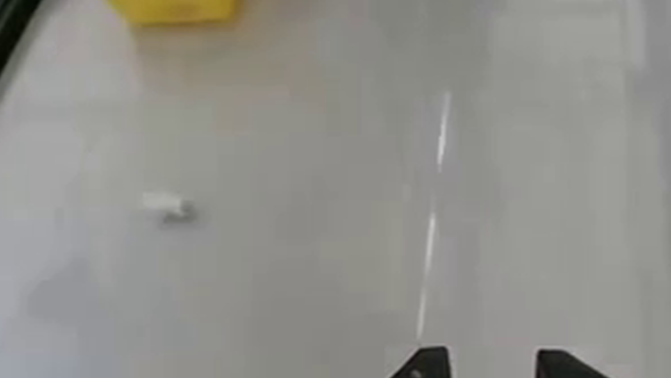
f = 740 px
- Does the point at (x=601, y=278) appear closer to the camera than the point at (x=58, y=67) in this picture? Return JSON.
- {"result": true}
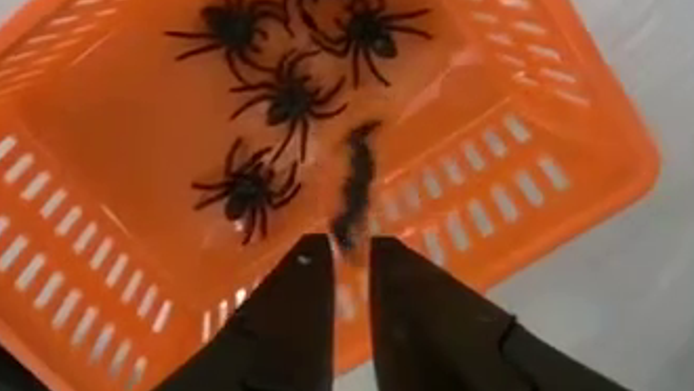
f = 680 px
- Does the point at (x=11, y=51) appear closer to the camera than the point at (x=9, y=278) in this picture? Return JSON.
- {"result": true}
